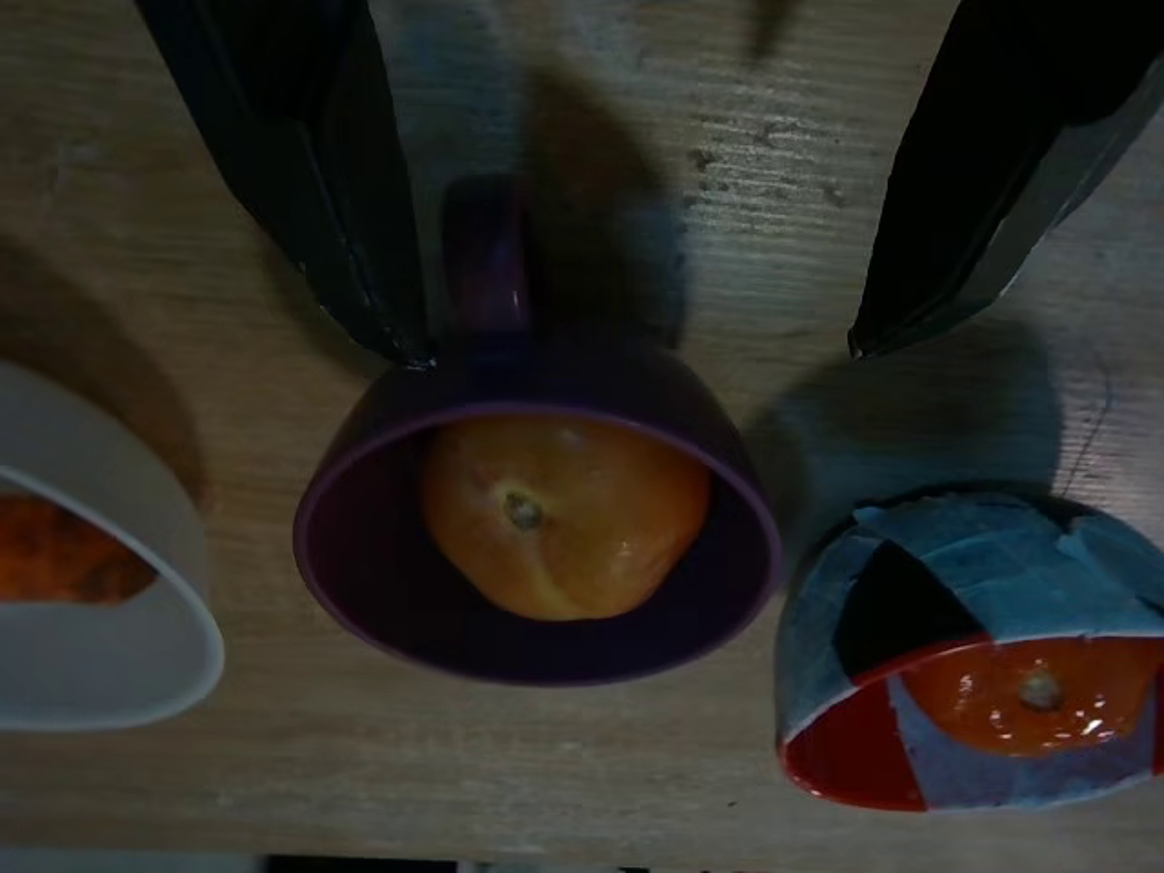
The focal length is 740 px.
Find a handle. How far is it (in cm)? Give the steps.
Pixel: (482, 235)
Endpoints: (444, 258), (524, 255)
Apparent span = sqrt((524 - 444)^2 + (258 - 255)^2) = 80 px
Actual span ≈ 1.5 cm
Depth = focal length * actual span / apparent span = 740 * 1.5 / 80 = 13.9 cm
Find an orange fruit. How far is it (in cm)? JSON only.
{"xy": [59, 559], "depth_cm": 20.4}
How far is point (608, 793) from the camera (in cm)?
35.0
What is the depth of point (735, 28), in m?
0.139
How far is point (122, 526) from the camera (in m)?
0.170
